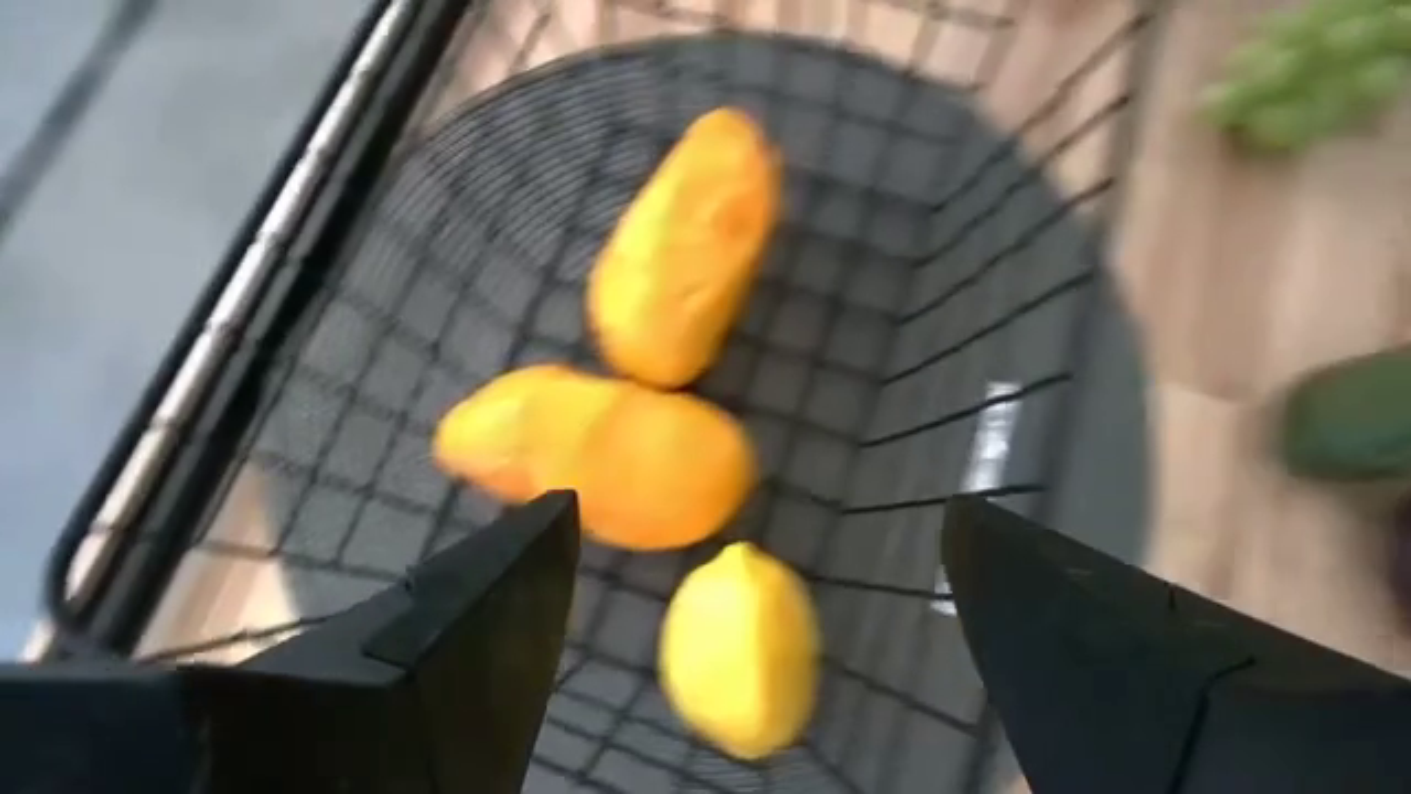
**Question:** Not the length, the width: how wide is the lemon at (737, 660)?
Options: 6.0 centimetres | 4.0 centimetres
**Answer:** 6.0 centimetres

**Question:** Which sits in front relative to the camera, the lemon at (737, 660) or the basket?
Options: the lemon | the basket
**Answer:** the lemon

